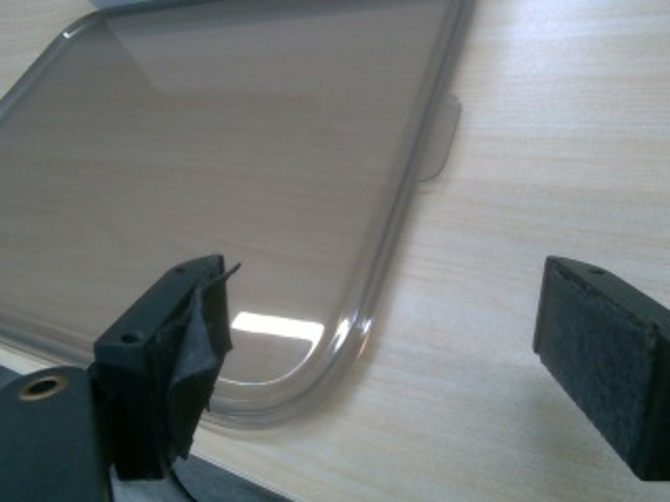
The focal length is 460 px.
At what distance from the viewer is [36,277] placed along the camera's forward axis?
224 mm

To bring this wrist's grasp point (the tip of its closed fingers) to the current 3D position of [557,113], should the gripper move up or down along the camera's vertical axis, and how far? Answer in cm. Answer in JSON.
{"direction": "up", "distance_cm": 5.6}

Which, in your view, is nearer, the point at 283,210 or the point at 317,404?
the point at 317,404

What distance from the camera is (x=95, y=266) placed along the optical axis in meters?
0.212

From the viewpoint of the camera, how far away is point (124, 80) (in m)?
0.285

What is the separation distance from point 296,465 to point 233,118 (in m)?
0.164

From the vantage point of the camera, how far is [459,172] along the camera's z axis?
16.5 cm

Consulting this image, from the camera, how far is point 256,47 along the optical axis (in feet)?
0.821

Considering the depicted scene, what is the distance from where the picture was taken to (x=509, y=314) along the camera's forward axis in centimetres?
13.7

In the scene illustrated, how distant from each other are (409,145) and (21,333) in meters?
0.192

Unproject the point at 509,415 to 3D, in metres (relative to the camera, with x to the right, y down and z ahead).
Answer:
(0.048, 0.045, 0.124)

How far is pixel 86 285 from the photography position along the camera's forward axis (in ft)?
0.681

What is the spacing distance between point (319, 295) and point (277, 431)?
0.047 m

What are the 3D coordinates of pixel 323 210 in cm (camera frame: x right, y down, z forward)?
(-0.4, -1.6, 17.9)

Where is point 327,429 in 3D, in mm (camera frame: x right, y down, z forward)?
(-2, 55, 139)

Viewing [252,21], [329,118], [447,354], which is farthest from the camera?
[252,21]

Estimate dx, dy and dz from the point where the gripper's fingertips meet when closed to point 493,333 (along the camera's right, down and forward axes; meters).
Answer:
(0.037, 0.018, 0.024)

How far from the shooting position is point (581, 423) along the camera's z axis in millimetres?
118

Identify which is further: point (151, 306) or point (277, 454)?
point (277, 454)

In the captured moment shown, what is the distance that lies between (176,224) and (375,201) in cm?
9.3

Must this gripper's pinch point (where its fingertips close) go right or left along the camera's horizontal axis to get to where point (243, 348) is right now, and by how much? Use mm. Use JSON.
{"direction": "left", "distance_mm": 43}

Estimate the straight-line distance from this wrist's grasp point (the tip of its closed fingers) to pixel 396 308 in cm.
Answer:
4.1

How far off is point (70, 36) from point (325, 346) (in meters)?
0.341

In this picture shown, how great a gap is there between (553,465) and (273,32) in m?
0.240

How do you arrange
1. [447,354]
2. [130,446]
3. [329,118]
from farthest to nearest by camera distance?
[329,118]
[447,354]
[130,446]

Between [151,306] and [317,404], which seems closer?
[151,306]

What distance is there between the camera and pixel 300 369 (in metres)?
0.152
